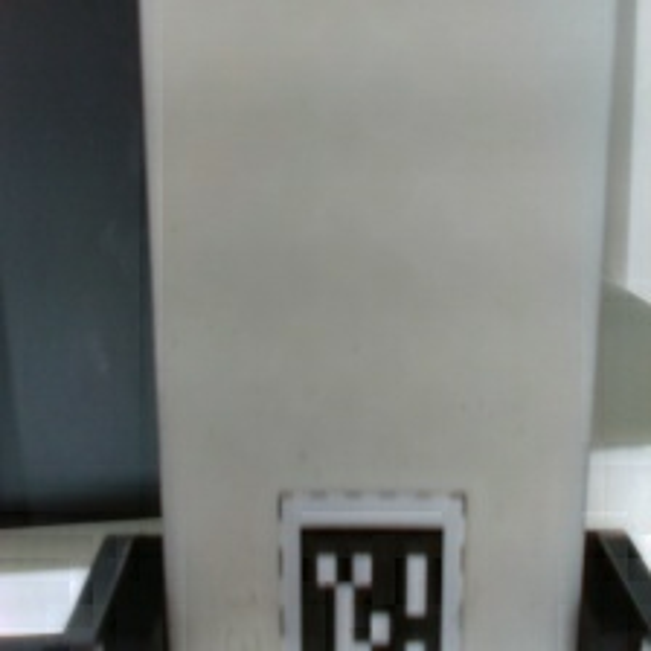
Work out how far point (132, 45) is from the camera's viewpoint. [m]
Close to 0.231 m.
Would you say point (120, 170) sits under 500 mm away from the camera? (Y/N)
Y
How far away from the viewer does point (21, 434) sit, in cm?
Roughly 25.7 cm.
